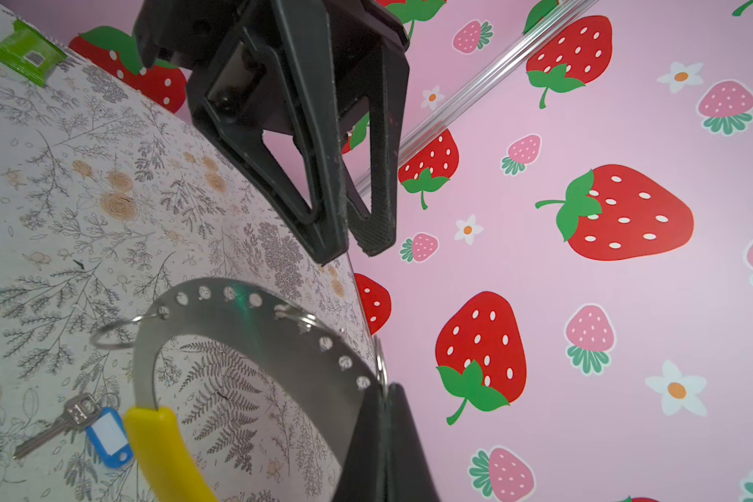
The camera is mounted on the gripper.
tip-to-blue tag at (108,435) offset: left by 227 millimeters; down by 189 millimeters; forward by 110 millimeters
the key at (81,410) separation from fingertips: 320 millimeters
